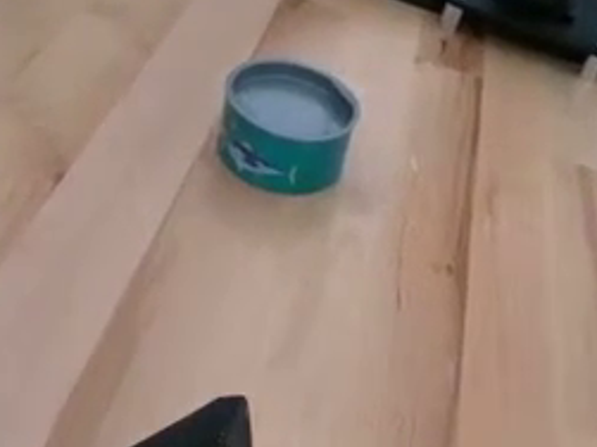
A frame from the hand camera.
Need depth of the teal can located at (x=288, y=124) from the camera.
~38.0cm
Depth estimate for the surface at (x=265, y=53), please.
~46.1cm
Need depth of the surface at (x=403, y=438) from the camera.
~28.5cm
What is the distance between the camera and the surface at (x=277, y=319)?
~31.6cm
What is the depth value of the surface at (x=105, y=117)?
~38.9cm
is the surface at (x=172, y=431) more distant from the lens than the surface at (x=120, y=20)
no
